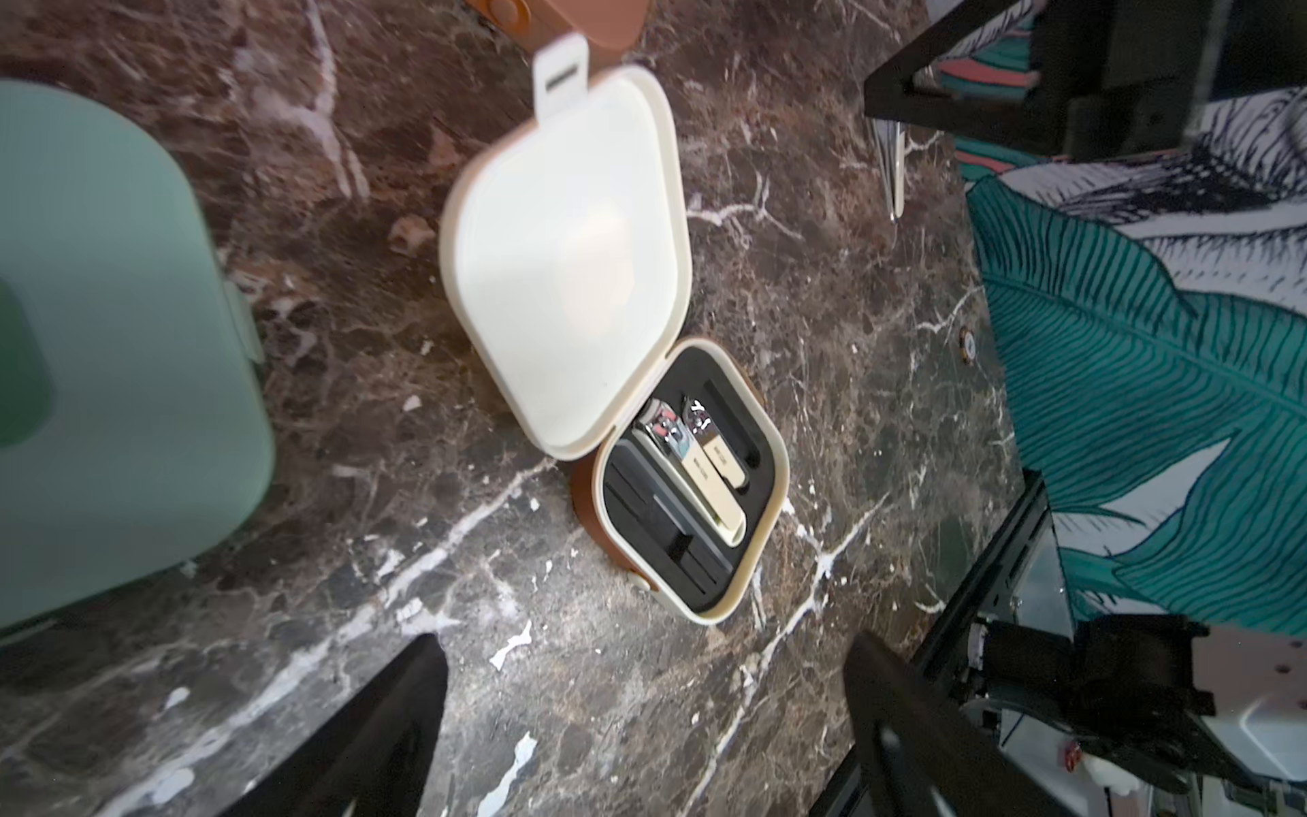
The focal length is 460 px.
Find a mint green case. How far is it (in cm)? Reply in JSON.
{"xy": [133, 421], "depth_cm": 10.5}
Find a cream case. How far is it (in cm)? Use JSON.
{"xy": [565, 236], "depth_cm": 13.8}
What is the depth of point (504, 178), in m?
0.113
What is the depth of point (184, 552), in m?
0.108
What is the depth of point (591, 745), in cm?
19.3
